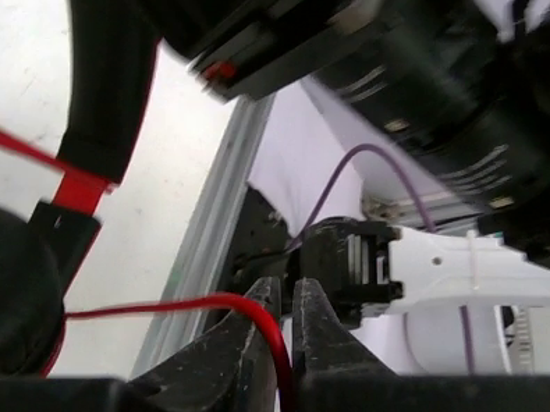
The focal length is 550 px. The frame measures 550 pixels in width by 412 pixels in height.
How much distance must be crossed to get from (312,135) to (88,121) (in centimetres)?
49.1

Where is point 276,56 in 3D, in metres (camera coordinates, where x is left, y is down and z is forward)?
(-0.001, -0.047, 0.174)

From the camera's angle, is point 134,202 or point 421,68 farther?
point 134,202

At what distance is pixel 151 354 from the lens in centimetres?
40.8

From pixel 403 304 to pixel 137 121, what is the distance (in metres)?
0.259

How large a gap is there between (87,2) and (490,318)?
69.2 cm

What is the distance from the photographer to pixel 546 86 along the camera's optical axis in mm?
177

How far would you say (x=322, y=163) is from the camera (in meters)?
0.706

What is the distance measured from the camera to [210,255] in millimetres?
495

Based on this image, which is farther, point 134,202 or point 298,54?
point 134,202

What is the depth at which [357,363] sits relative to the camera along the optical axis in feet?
0.273

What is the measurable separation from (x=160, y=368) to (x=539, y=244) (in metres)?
0.197

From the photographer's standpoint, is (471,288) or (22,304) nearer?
(22,304)

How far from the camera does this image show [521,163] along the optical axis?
0.654 ft

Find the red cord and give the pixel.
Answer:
(152, 306)

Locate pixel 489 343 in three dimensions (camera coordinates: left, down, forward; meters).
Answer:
(-0.301, 0.192, 0.742)

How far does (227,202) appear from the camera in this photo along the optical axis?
535 millimetres

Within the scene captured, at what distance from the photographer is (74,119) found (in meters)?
0.225
